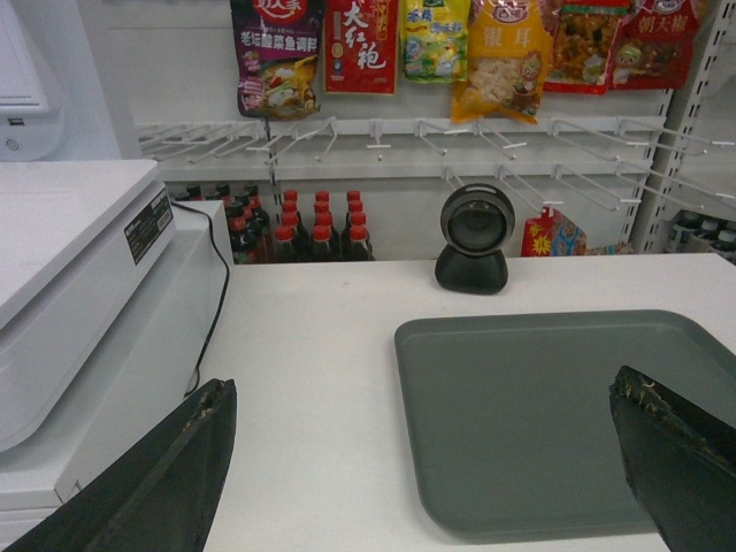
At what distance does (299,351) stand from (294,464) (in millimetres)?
145

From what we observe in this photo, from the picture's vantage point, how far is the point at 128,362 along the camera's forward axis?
12.51 inches

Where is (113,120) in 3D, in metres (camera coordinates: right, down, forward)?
(-0.278, -0.176, 0.492)

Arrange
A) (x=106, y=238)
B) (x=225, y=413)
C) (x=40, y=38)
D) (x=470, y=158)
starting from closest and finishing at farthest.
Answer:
1. (x=225, y=413)
2. (x=106, y=238)
3. (x=40, y=38)
4. (x=470, y=158)

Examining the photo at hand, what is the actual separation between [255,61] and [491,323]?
27.03 inches

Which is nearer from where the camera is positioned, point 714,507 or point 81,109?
point 714,507

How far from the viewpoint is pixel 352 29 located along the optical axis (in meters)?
0.872

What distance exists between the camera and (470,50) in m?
0.898

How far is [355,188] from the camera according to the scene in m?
1.053

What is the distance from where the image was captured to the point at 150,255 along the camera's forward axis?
0.390m

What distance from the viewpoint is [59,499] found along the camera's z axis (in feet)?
0.791

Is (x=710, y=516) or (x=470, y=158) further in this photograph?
(x=470, y=158)

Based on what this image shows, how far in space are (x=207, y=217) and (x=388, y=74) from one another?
0.555m

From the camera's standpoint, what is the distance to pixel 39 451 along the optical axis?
0.827 ft

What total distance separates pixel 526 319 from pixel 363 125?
2.014 ft

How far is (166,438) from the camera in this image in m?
0.078

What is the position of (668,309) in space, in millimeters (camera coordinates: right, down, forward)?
(358, 28, 572)

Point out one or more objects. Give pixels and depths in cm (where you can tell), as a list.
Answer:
- white machine (69, 265): 29.0 cm
- bare checkout (312, 381): 46.4 cm
- black cable (220, 307)
- tray (541, 403)
